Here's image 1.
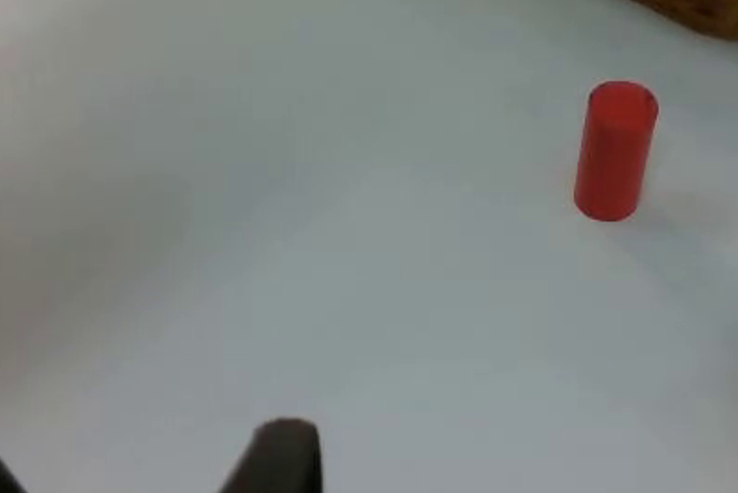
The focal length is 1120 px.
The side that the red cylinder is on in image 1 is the right.
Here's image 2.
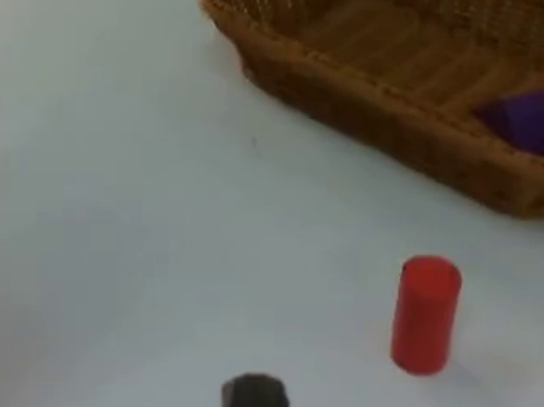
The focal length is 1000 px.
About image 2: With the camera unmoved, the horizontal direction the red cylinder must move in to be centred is left.
